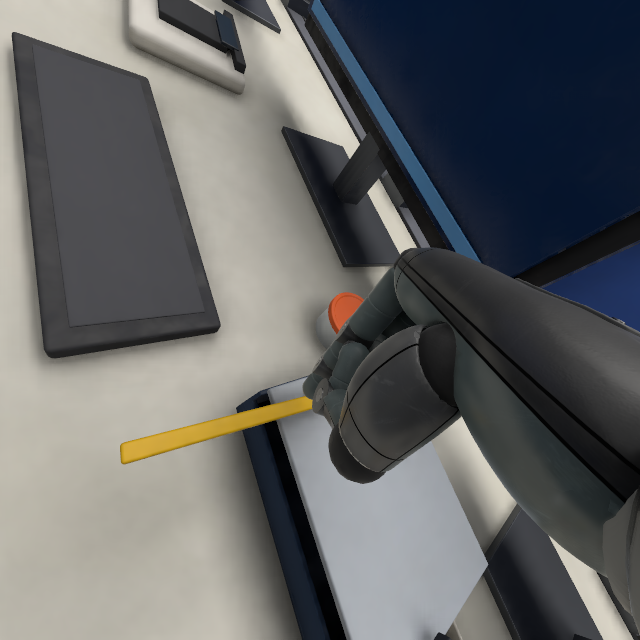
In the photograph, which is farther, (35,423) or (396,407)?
(35,423)

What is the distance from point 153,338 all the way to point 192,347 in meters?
0.043

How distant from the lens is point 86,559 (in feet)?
0.682

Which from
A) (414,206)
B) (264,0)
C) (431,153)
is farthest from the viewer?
(264,0)

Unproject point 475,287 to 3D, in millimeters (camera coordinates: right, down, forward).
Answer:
(48, -10, 85)

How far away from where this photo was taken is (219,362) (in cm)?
32.3

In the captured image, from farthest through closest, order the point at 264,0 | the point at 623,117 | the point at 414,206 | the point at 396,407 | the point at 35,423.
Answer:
1. the point at 264,0
2. the point at 414,206
3. the point at 623,117
4. the point at 35,423
5. the point at 396,407

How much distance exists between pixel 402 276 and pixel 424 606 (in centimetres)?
28.0

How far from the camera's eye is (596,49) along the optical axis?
26.8 cm

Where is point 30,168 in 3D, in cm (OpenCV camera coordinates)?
(-30.1, -15.7, 28.7)

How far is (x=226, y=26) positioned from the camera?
0.577 m

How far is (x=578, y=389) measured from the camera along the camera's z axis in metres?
0.051

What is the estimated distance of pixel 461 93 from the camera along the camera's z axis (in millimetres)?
364

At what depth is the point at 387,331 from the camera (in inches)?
7.11

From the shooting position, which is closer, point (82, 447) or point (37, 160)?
point (82, 447)

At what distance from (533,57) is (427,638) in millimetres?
566

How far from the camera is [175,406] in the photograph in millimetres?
281

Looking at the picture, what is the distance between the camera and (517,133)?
32.4 cm

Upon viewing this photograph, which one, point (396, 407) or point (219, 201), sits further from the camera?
point (219, 201)

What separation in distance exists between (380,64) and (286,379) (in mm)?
521

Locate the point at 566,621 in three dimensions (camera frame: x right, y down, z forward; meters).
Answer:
(0.363, 0.444, 0.407)

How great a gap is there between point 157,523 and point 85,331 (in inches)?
7.08

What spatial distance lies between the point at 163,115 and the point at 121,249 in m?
0.301
